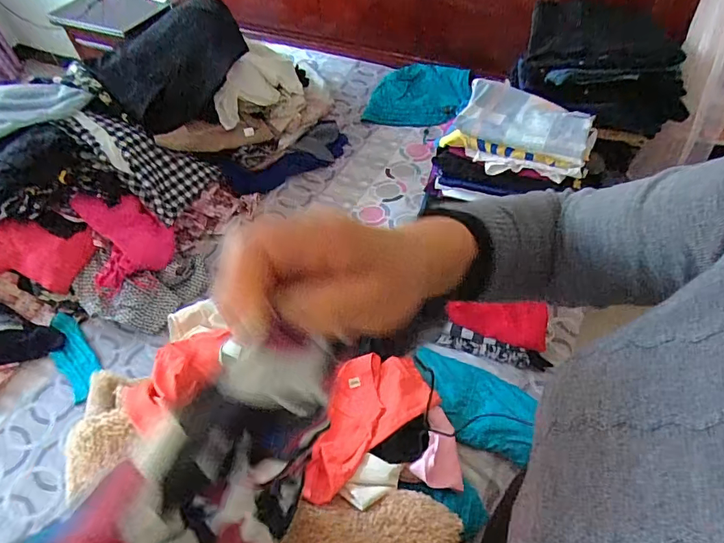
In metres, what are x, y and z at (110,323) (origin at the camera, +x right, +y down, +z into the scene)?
(-0.576, 0.120, 1.044)

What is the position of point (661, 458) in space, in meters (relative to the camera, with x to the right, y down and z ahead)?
(0.121, 0.076, 0.185)

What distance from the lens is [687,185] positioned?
0.273 metres

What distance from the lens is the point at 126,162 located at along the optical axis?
1.097 meters

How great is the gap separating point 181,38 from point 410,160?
0.680 m

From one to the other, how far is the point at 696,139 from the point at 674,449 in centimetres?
111.4

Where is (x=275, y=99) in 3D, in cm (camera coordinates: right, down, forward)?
(-26.4, -52.5, 139.1)

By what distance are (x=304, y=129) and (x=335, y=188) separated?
25.3cm

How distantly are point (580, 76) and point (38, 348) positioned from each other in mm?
1309

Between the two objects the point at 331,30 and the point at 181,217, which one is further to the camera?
the point at 331,30

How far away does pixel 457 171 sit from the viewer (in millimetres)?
961

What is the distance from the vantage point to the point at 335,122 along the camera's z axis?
1.522 metres

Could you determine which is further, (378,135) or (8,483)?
(378,135)

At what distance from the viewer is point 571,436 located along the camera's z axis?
0.729 feet

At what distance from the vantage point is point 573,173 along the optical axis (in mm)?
840

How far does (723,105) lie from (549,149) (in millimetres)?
477

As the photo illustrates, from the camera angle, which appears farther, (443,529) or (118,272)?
(118,272)

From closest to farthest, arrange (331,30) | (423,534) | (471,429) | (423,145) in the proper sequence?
1. (423,534)
2. (471,429)
3. (423,145)
4. (331,30)

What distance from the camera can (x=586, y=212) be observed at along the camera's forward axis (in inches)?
13.44

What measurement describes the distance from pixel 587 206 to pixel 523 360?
0.644 metres

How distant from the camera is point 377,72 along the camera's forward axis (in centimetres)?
162.5

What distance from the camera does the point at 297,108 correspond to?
1431mm

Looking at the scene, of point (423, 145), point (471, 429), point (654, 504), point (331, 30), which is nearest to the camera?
point (654, 504)
